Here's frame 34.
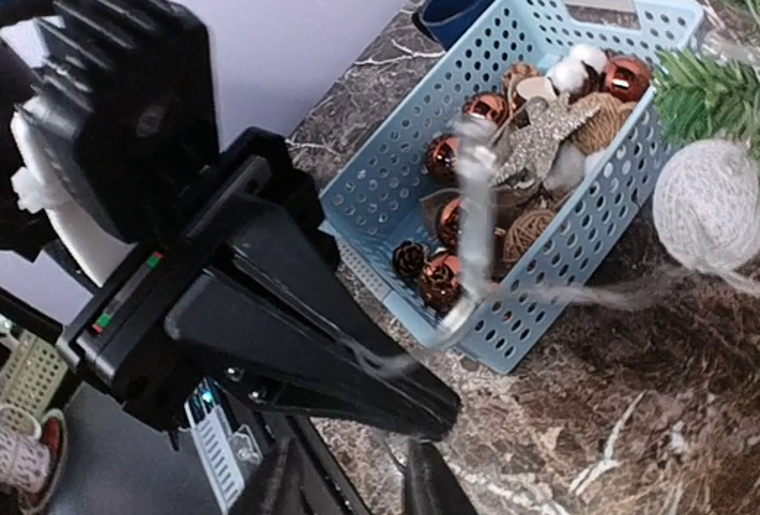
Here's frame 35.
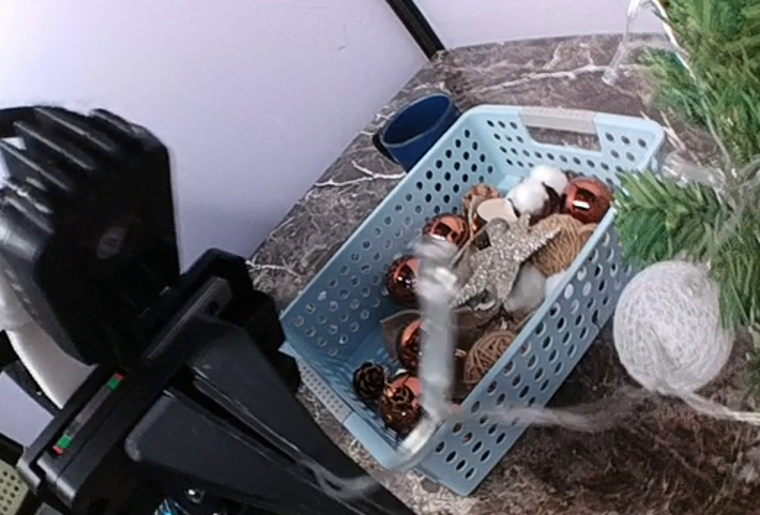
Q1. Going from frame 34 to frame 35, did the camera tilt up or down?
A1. Up.

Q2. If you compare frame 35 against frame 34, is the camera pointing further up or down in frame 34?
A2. Down.

